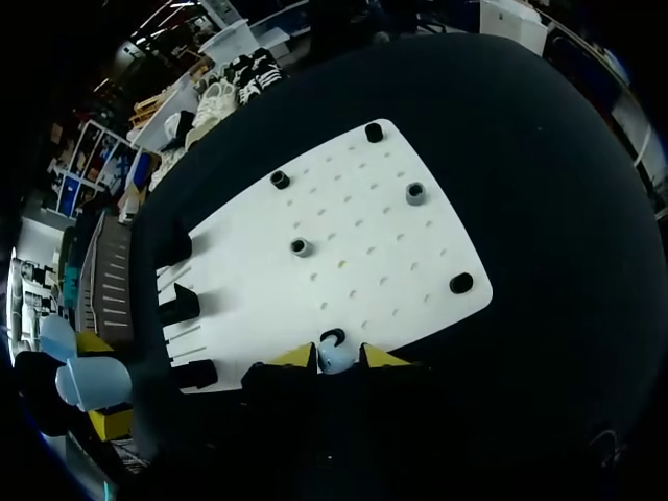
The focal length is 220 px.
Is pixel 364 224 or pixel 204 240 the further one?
pixel 204 240

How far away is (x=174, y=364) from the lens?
173mm

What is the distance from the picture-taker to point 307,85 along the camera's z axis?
19.9cm

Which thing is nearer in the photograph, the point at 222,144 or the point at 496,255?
the point at 496,255

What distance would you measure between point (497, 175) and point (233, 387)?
0.866 ft

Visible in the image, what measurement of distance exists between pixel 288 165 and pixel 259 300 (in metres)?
0.11

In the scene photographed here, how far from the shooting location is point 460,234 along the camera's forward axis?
0.12 meters

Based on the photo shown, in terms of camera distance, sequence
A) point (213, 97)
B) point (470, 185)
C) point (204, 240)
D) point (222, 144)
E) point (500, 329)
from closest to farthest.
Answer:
point (500, 329) → point (470, 185) → point (204, 240) → point (222, 144) → point (213, 97)

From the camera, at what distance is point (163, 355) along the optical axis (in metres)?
0.19

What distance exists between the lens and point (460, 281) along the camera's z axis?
0.11 meters

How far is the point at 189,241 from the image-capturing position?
0.17 m

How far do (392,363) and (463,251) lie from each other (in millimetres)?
79

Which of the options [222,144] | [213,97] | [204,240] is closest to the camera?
[204,240]

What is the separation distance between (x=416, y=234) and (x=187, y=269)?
20.8 centimetres

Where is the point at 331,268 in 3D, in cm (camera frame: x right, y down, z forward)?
(-0.5, 0.4, 13.9)

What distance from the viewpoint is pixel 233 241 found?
16.8cm

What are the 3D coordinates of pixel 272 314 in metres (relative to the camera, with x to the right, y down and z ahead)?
(-0.046, 0.036, 0.145)

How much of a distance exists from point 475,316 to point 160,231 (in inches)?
14.28

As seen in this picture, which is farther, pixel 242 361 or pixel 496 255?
pixel 242 361

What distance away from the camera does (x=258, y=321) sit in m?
0.15

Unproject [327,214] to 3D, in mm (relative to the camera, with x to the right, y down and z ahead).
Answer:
(-8, -32, 147)

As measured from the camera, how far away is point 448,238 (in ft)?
0.40
